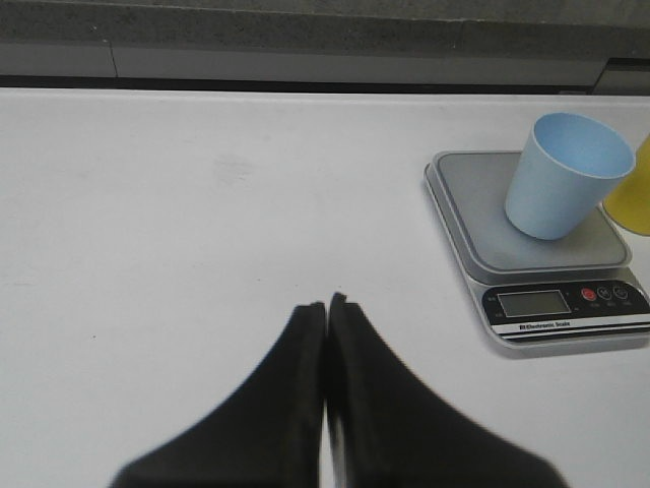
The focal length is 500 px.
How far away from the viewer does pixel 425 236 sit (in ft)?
1.496

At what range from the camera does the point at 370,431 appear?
0.067m

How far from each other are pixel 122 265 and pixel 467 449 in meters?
0.380

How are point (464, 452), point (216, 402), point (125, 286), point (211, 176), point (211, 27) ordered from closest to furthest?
point (464, 452) < point (216, 402) < point (125, 286) < point (211, 176) < point (211, 27)

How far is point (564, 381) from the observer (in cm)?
37.1

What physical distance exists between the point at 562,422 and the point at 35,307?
15.11 inches

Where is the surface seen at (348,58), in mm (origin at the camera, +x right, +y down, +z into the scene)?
(26, -187, 574)

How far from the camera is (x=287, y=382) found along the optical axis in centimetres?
8.3

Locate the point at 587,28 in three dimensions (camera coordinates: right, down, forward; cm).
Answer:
(29.9, -21.9, 57.4)

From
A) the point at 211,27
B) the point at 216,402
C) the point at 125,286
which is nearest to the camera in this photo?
the point at 216,402

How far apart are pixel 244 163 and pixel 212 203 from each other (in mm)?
63

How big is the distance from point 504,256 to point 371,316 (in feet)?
0.384

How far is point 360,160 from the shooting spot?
1.704 feet

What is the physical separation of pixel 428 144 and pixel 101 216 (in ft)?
1.107

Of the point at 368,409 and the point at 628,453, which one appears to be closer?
the point at 368,409

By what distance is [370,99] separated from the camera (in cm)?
59.6

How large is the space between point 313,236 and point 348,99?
0.728 feet

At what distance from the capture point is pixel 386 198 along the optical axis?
48.4 centimetres

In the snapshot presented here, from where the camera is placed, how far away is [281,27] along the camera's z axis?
0.522 meters

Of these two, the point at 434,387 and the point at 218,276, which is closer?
the point at 434,387

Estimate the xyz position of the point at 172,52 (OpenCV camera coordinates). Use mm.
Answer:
(-164, -180, 535)

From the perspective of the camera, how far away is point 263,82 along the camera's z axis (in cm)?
58.2

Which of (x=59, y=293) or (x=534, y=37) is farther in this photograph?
(x=534, y=37)
